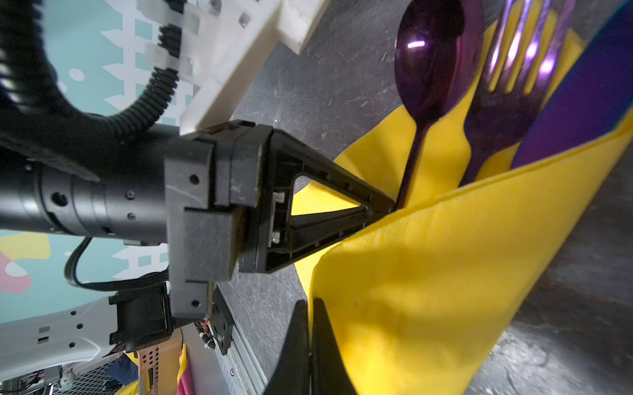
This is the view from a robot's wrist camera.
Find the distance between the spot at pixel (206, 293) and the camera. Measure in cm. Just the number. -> 8.1
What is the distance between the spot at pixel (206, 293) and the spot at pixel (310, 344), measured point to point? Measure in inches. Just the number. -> 1.6
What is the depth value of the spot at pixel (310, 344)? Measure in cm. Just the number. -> 7.6
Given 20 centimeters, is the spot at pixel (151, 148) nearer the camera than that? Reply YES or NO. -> YES.
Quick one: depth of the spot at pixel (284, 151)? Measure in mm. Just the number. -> 96
